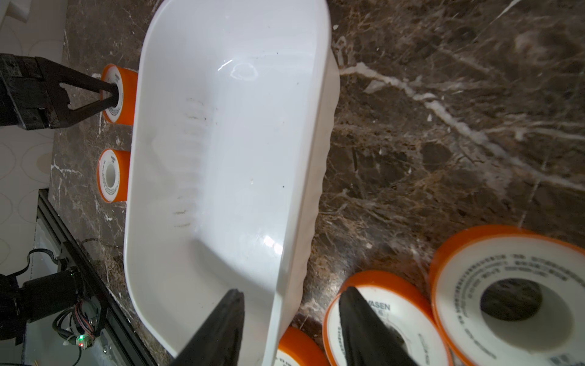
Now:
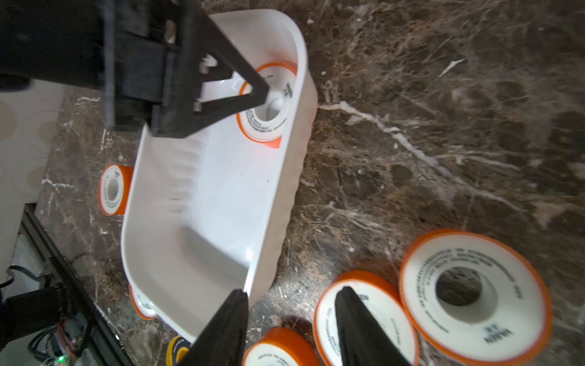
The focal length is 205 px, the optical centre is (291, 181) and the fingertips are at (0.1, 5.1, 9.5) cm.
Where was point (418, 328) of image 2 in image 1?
[453, 348]
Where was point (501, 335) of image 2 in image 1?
out of view
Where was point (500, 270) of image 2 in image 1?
[580, 286]
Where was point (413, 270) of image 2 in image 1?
[451, 278]
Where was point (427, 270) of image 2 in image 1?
[469, 280]
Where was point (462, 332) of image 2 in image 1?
[516, 360]
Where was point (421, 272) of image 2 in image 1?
[462, 281]
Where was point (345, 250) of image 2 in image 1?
[360, 246]
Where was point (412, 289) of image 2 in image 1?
[448, 302]
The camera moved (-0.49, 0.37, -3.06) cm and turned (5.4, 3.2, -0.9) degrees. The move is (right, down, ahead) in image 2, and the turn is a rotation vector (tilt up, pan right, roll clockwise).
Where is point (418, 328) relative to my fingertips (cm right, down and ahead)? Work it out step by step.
Same point in image 1: (453, 348)
Lens distortion: small
Without the rotation = (453, 348) rotated by (-5.4, -3.2, 0.9) degrees = (445, 377)
Shift in y = 377 - 328 = 49 px
Pixels from centre = 377 - 181 = 196 px
Depth = (focal length * move down - pixels from centre * move ahead) / shift = (205 * 0.37 - 196 * (-3.06)) / 49 = (75.85 - (-599.76)) / 49 = 675.61 / 49 = 13.8 cm
Right of the camera ≈ 8.6 cm
Down from the camera ≈ 9.2 cm
From the fingertips = (right, down, depth) - fingertips = (8.6, 9.2, 13.8) - (0.1, 5.1, 9.5) = (8.5, 4.1, 4.3) cm
Between the fingers? no
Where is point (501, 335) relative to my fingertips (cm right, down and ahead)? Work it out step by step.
Same point in image 1: out of view, so can't triangulate
Depth ≈ 12.0 cm
Right of the camera ≈ 12.4 cm
Down from the camera ≈ 8.4 cm
From the fingertips = (right, down, depth) - fingertips = (12.4, 8.4, 12.0) - (0.1, 5.1, 9.5) = (12.3, 3.3, 2.5) cm
Between the fingers? no
